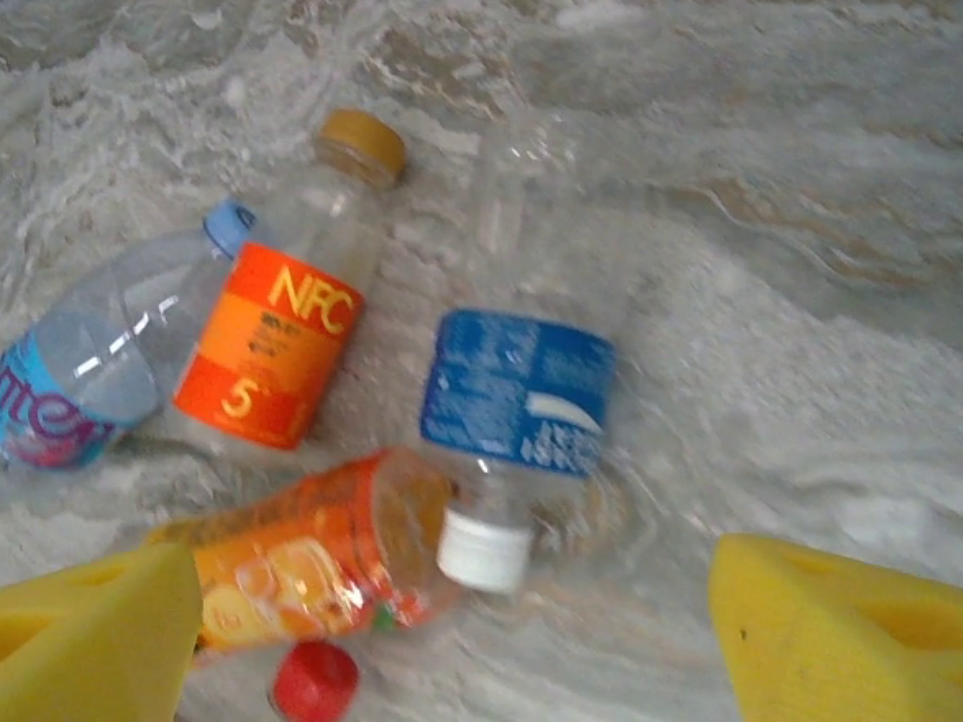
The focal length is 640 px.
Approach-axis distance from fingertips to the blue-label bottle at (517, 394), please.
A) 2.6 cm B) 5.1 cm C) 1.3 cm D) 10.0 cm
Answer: D) 10.0 cm
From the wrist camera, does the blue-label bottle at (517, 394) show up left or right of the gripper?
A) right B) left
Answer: A) right
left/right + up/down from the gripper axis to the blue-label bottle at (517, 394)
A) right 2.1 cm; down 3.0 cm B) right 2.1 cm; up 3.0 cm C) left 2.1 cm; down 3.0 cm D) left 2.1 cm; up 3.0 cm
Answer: A) right 2.1 cm; down 3.0 cm
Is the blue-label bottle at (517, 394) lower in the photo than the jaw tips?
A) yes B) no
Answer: B) no
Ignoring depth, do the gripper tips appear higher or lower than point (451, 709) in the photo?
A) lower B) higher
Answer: B) higher
